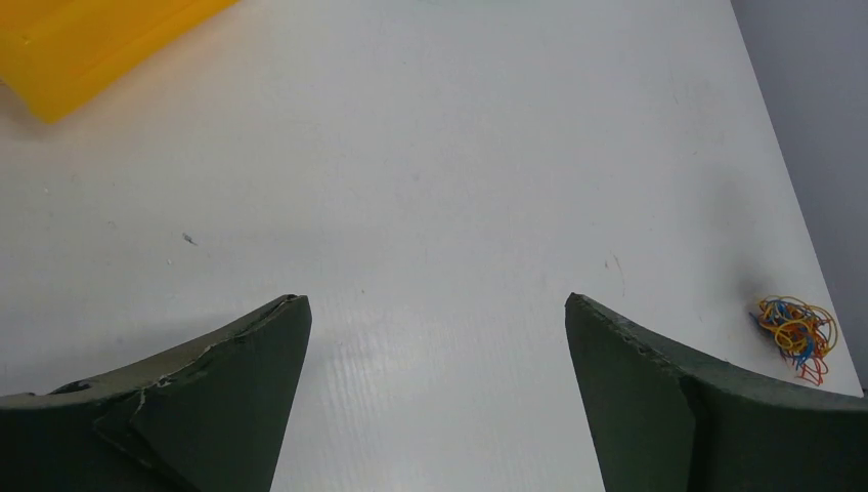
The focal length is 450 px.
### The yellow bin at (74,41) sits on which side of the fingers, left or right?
I'm going with left.

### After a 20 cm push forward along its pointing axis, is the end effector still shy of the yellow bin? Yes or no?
No.

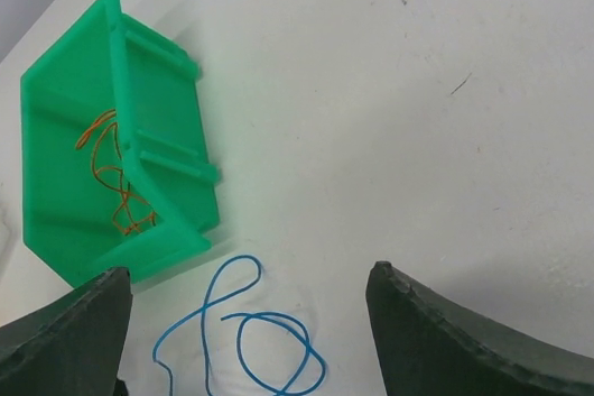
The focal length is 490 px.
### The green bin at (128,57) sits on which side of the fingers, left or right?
I'm going with left.

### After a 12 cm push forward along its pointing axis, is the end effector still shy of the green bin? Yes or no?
Yes.

